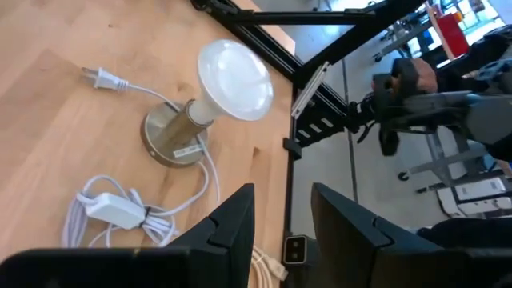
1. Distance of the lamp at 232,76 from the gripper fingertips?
17.7 centimeters
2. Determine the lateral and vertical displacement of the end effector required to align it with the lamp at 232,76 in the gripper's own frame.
3.6 centimeters left, then 3.3 centimeters up
